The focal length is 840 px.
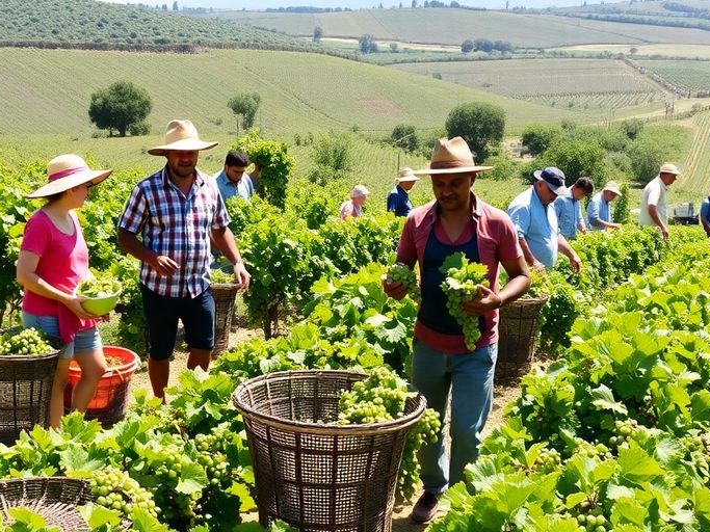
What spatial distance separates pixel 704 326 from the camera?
21.3 feet

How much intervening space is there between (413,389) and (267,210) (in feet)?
28.9

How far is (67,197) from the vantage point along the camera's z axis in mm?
5472

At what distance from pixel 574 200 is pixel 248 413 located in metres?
9.03

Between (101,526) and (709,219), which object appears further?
(709,219)

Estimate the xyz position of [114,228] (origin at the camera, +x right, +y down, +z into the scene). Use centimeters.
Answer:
(-328, -52, 1142)

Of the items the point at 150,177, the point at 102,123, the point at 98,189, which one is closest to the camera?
the point at 150,177

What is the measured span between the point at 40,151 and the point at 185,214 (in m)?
53.5

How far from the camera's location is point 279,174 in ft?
55.4

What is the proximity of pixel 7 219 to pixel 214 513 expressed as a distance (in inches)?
224

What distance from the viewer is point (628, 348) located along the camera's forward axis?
15.7 ft

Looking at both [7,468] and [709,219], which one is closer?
[7,468]

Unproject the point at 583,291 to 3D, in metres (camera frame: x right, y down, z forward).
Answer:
(2.97, 0.33, 11.08)

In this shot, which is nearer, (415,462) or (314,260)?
(415,462)

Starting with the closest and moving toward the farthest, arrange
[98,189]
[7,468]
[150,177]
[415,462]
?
[7,468] → [415,462] → [150,177] → [98,189]

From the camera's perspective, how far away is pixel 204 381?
4.40 meters

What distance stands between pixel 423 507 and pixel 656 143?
263ft

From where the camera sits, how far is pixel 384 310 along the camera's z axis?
631 cm

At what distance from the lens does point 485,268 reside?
170 inches

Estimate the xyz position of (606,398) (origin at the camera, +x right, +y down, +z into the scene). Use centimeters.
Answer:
(134, 70, 454)

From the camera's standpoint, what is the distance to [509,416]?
16.5ft

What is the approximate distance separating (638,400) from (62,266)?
3.65 m

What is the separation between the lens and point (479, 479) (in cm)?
334
